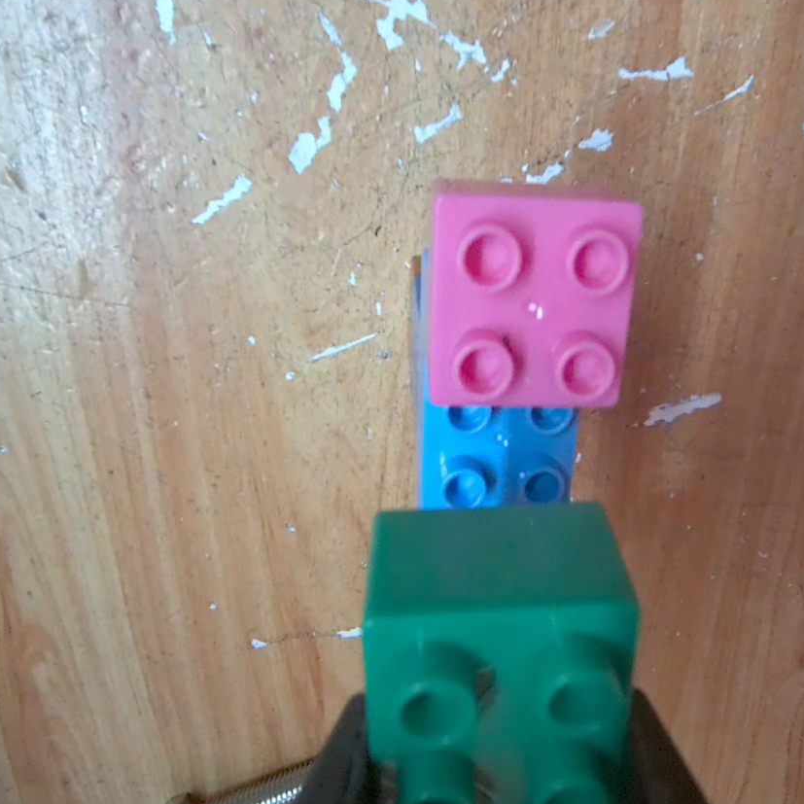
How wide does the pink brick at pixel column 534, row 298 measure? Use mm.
roughly 32 millimeters
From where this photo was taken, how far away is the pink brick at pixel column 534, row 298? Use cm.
roughly 10.1 centimeters
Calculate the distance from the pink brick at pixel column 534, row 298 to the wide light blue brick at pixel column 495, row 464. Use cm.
roughly 4.1 centimeters
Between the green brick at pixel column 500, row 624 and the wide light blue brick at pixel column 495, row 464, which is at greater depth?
the wide light blue brick
